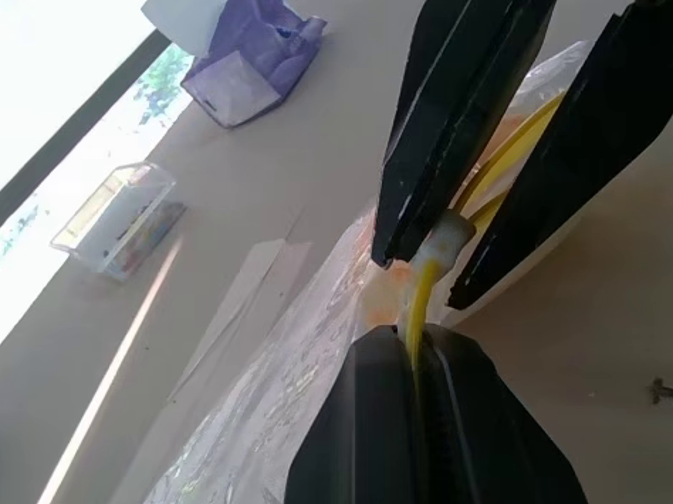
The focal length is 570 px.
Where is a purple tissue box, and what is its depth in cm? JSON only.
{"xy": [263, 47], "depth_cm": 47.7}
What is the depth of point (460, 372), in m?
0.076
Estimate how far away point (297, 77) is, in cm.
50.5
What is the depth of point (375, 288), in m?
0.153
